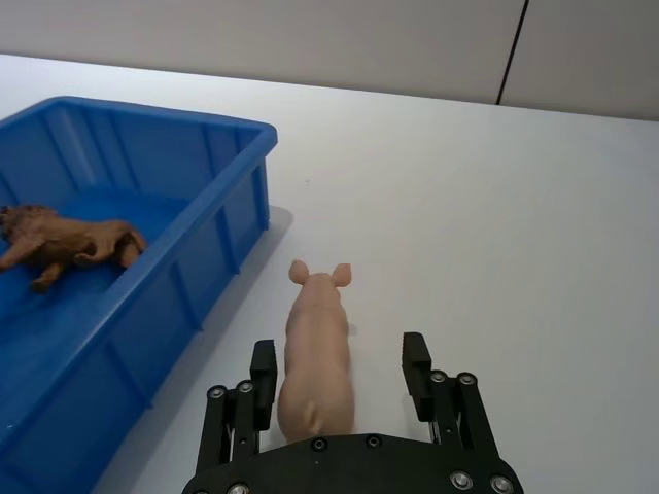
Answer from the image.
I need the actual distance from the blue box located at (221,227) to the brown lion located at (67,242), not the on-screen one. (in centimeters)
Best guess: 9.7cm.

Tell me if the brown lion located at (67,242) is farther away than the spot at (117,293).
yep

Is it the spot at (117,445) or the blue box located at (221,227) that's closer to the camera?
The spot at (117,445).

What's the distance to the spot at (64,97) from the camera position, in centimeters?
It's roughly 29.5cm from the lens.

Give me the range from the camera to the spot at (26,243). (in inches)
9.1in from the camera.

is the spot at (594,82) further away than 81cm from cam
nope

